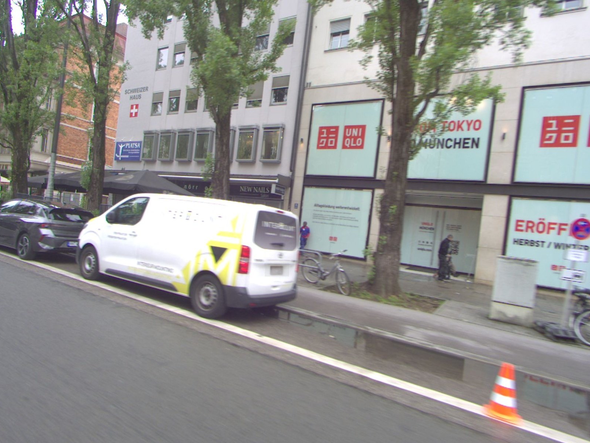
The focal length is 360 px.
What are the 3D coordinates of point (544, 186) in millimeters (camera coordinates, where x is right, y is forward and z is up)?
(9341, 13994, 1234)

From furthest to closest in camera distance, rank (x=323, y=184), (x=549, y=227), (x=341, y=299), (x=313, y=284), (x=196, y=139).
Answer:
1. (x=196, y=139)
2. (x=323, y=184)
3. (x=549, y=227)
4. (x=313, y=284)
5. (x=341, y=299)

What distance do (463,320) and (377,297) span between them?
7.06 ft

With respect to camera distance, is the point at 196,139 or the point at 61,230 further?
the point at 196,139

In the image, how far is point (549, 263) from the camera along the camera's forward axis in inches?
541

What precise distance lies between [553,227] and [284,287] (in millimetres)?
12311

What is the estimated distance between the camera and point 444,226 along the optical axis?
17555mm

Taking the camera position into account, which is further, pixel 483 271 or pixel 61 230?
pixel 483 271

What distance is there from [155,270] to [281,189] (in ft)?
42.2

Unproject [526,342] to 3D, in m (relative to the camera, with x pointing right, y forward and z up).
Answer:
(4.19, 6.70, -2.12)

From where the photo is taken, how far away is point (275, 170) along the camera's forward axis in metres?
20.0

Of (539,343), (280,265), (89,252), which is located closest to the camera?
(280,265)

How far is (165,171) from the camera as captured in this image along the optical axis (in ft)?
80.2

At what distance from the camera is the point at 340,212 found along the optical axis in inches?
707

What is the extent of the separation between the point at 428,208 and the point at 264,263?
46.5 ft

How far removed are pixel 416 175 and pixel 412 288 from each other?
6472mm

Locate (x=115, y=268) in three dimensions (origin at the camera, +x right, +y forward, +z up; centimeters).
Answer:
(-344, 681, -87)

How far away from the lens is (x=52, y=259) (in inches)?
366

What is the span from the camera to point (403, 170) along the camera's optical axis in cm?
977

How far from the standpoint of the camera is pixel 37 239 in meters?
8.30

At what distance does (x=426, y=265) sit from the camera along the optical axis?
702 inches

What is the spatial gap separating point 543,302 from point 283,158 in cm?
1303

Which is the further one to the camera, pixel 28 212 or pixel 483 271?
pixel 483 271
